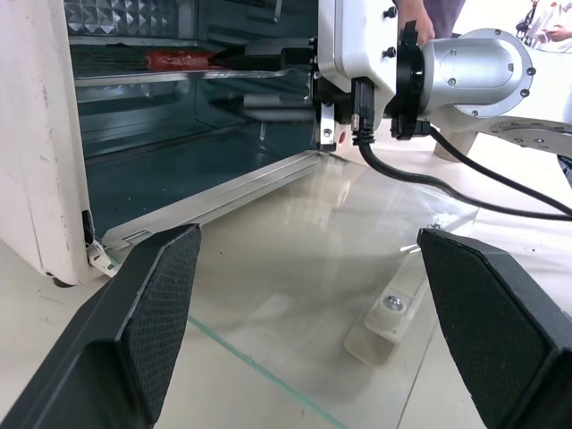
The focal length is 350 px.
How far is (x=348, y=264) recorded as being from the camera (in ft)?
0.89

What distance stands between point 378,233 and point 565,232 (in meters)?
0.21

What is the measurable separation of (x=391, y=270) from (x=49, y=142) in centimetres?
23.2

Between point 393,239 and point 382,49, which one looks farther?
point 393,239

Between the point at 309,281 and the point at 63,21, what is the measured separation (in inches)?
7.79

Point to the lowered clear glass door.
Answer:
[340,269]

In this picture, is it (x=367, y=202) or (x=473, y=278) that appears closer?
(x=473, y=278)

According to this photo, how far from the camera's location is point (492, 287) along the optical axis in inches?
2.71

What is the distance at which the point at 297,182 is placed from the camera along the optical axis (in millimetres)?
368

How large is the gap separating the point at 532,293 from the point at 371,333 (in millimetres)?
166

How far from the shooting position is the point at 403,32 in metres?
0.23

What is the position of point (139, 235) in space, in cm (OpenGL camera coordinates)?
(-8.2, -1.1, -19.7)

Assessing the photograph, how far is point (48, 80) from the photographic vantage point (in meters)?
0.13

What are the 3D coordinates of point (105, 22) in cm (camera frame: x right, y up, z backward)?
(-19.0, 20.3, -36.4)

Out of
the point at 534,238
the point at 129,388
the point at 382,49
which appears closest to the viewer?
the point at 129,388

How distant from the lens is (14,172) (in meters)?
0.17

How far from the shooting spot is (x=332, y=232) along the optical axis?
0.30 metres

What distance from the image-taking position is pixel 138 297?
2.49 inches
